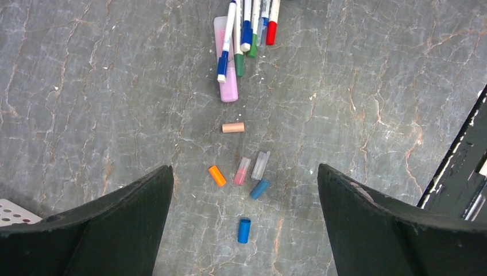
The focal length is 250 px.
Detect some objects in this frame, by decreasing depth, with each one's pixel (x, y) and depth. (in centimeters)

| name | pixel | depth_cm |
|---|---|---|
| clear plastic tube | [259, 169] | 35.3 |
| orange cylinder | [219, 179] | 35.3 |
| blue cylinder | [244, 224] | 35.3 |
| blue cylinder | [260, 188] | 35.2 |
| pink translucent tube | [240, 176] | 35.2 |
| tan cylinder | [233, 127] | 35.0 |
| green marker | [239, 63] | 34.5 |
| red marker | [272, 28] | 34.2 |
| clear plastic tube | [262, 29] | 33.9 |
| pink translucent tube | [228, 89] | 33.9 |
| blue marker | [263, 22] | 33.9 |
| blue marker | [246, 42] | 33.7 |
| blue marker | [223, 61] | 32.5 |

